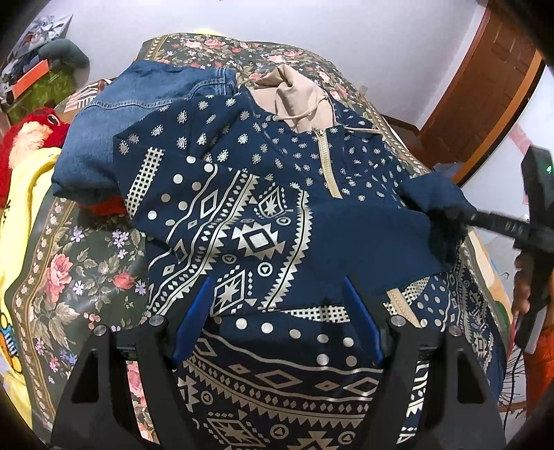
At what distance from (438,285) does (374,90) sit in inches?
71.74

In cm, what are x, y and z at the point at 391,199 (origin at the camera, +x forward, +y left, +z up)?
(27.0, -16.2, 3.4)

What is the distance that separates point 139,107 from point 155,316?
0.825ft

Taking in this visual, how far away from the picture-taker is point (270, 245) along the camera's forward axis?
162 mm

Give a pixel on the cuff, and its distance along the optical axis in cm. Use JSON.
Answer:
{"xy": [433, 194], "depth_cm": 23.4}

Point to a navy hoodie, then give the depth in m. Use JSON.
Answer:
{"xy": [263, 215], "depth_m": 0.192}

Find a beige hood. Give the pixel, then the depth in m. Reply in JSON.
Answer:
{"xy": [298, 93], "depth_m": 0.287}

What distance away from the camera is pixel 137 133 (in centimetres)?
14.8

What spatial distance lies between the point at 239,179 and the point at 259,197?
27 mm

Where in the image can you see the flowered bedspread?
(80, 263)

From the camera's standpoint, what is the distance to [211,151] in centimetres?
18.3

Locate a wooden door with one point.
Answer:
[485, 90]

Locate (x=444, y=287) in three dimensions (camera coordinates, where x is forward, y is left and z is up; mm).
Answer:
(186, -198, -76)

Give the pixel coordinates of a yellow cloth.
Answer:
[21, 215]

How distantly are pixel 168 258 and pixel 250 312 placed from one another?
8.2 centimetres

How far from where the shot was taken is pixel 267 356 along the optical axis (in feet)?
0.40

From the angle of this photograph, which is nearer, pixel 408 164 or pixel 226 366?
pixel 226 366

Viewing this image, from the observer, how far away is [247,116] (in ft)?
0.66

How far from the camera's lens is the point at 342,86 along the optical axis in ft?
1.70

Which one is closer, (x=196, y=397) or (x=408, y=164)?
(x=196, y=397)

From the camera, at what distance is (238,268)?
167 millimetres

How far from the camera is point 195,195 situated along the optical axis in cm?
17.0

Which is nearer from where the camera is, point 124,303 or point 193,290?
point 193,290
